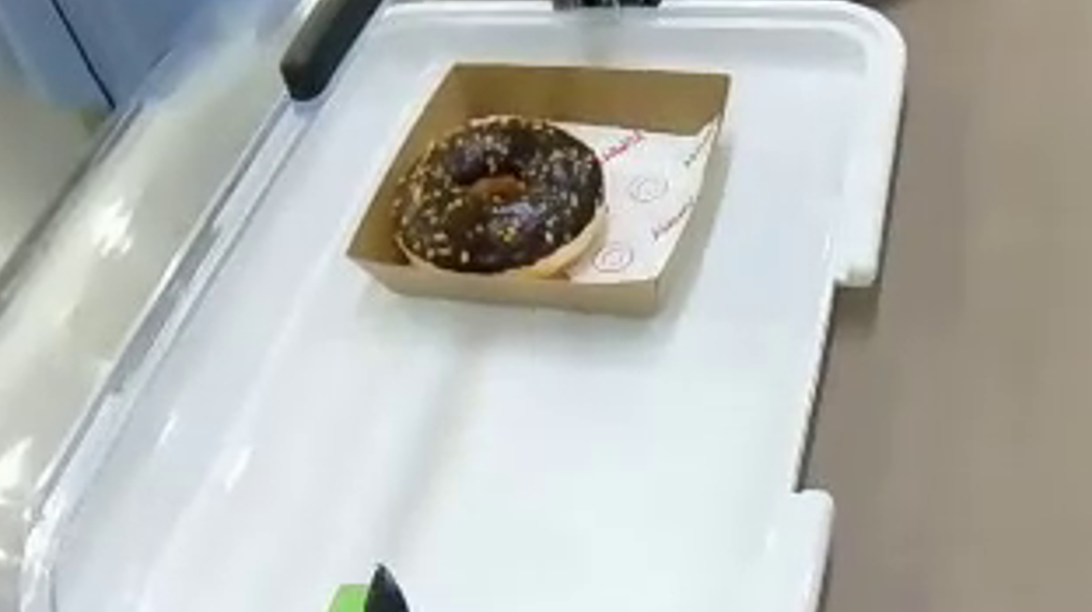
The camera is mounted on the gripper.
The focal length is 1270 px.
I'm curious how wide the chocolate donut at column 502, row 201 is.
A) 8.8 centimeters
B) 5.2 centimeters
Answer: A)
What's the distance to the chocolate donut at column 502, row 201 from the camera position?
A) 25.0 centimeters
B) 111.3 centimeters
C) 235.1 centimeters
D) 52.7 centimeters
Answer: D)
